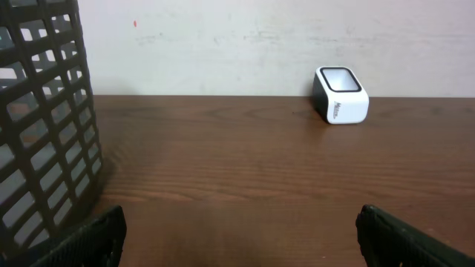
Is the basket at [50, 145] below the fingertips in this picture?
no
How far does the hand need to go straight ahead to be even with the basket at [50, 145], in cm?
11.9
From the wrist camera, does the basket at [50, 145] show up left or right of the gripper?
left
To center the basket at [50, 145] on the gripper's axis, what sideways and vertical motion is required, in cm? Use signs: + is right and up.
-17.1, -3.3
